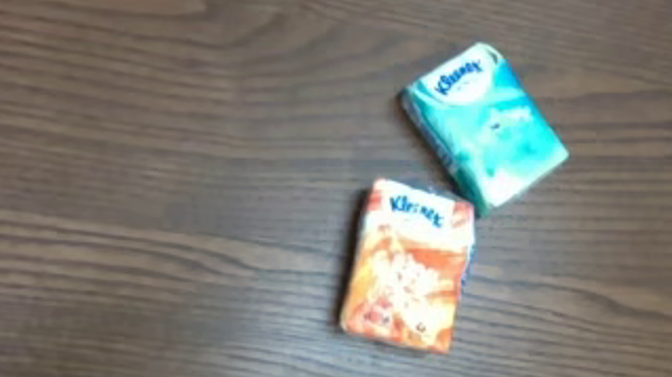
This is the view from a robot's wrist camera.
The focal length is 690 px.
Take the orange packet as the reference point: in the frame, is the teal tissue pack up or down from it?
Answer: up
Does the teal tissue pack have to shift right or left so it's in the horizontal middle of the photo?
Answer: left
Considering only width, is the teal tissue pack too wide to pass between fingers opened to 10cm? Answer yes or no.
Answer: no
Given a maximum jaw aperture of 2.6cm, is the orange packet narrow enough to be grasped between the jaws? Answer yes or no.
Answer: no
